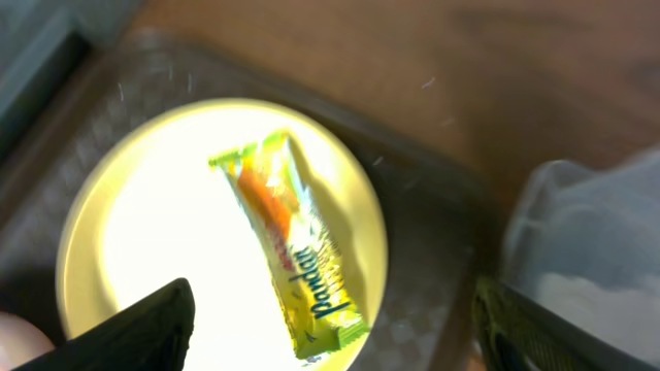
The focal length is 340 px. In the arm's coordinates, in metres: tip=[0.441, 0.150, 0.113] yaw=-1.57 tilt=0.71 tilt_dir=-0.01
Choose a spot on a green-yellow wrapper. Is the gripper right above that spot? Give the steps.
Green-yellow wrapper: pixel (326, 324)
Where the gripper would land: (325, 294)
Error right in the picture ~ 0.000 m
Error up in the picture ~ -0.016 m
Picture right, in the arm's axes = (cos(yaw), sin(yaw)) = (cos(-1.57), sin(-1.57)) = (0.001, -1.000)
Picture up, in the arm's axes = (-sin(yaw), cos(yaw)) = (1.000, 0.001)
Move = error right * picture right + error up * picture up = 0.000 * (0.001, -1.000) + (-0.016) * (1.000, 0.001) = (-0.016, 0.000) m
Target = tip + move = (0.441, 0.150) + (-0.016, 0.000) = (0.425, 0.150) m
Distance to move = sqrt((-0.016)**2 + 0.000**2) = 0.016 m
Lined up (within 0.02 m)? 0.016 < 0.02, so yes
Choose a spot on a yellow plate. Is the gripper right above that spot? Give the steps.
Yellow plate: pixel (140, 176)
Where the gripper would land: (325, 294)
Error right in the picture ~ -0.119 m
Error up in the picture ~ 0.070 m
Picture right, in the arm's axes = (cos(yaw), sin(yaw)) = (cos(-1.57), sin(-1.57)) = (0.001, -1.000)
Picture up, in the arm's axes = (-sin(yaw), cos(yaw)) = (1.000, 0.001)
Move = error right * picture right + error up * picture up = -0.119 * (0.001, -1.000) + 0.070 * (1.000, 0.001) = (0.070, 0.119) m
Target = tip + move = (0.441, 0.150) + (0.070, 0.119) = (0.511, 0.269) m
Distance to move = sqrt(0.070**2 + 0.119**2) = 0.138 m
Lined up (within 0.02 m)? 0.138 >= 0.02, so no
